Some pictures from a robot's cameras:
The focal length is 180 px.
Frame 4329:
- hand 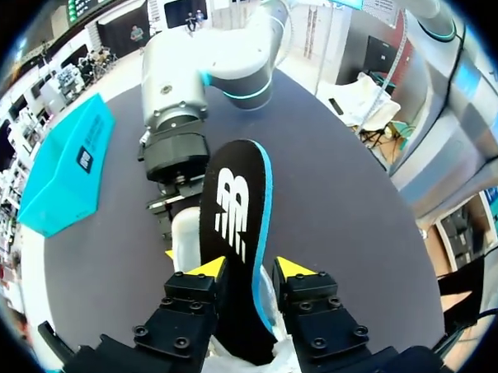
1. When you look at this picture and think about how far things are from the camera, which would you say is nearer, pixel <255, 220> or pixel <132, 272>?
Going with pixel <255, 220>.
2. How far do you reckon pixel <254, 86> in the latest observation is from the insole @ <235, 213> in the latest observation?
I'd say 0.238 m.
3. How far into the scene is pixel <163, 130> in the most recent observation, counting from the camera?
About 0.191 m.
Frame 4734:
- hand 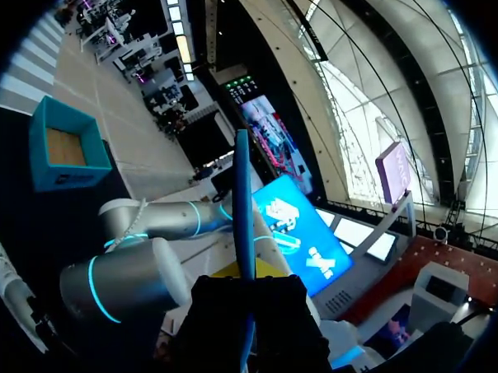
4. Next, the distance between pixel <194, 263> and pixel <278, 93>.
6.802 m or so.
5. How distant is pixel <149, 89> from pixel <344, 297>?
Roughly 8.287 m in a straight line.
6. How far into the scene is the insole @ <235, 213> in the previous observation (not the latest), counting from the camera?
0.108 m.
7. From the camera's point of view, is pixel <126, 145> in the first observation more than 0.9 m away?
Nope
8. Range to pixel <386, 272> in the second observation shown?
1.682 m or so.
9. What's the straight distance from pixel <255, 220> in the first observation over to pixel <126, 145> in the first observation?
roughly 0.452 m
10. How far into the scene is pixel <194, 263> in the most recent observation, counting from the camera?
Approximately 2.894 m.
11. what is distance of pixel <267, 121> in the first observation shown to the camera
Maybe 0.392 m.
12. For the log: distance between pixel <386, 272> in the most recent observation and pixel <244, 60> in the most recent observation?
Around 8.704 m.
